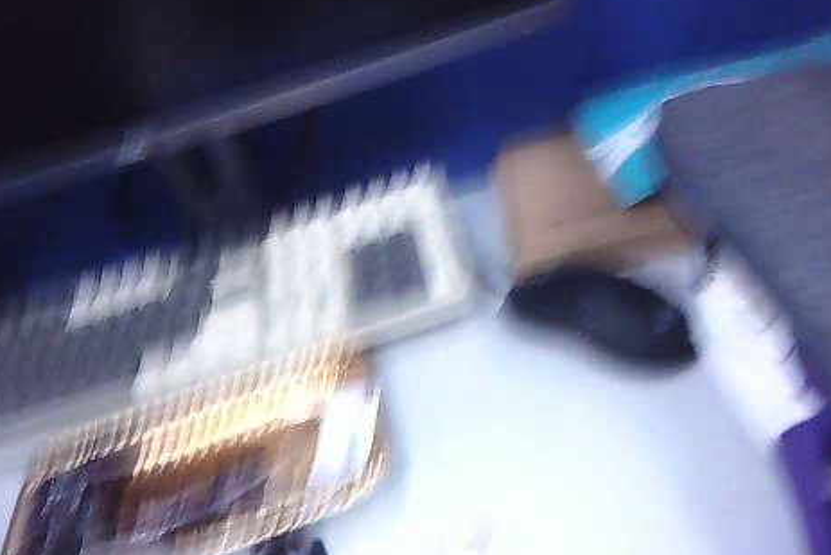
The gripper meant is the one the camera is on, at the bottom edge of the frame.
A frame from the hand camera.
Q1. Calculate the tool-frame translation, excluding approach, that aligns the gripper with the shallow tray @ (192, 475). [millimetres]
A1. Left by 105 mm / down by 300 mm

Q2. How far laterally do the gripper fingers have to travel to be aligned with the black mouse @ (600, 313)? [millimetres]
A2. Right by 134 mm

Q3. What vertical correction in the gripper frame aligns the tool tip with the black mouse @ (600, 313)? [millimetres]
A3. Down by 207 mm

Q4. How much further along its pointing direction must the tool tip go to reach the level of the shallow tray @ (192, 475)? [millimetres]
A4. About 277 mm

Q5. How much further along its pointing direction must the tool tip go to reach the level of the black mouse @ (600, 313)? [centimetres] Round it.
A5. About 32 cm

